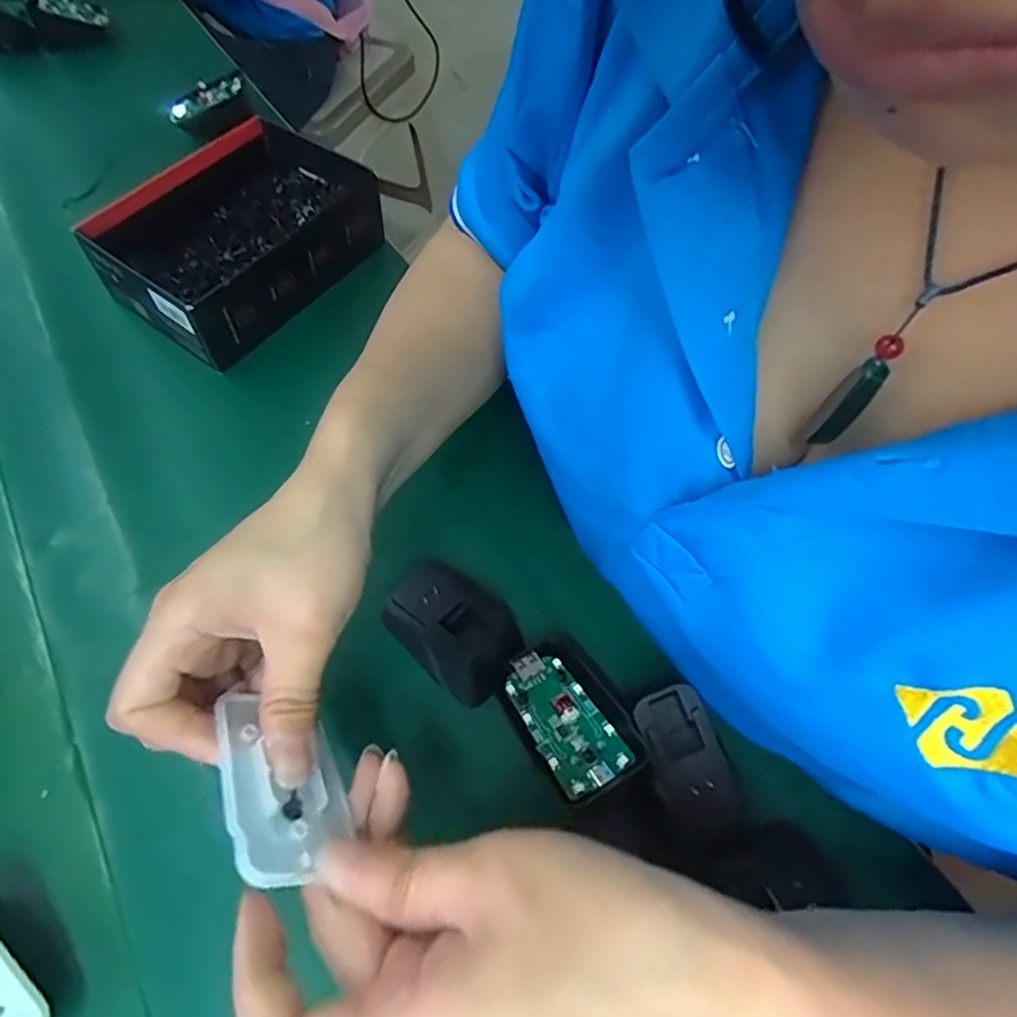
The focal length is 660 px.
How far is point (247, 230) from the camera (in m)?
0.434
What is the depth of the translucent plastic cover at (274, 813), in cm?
22.0
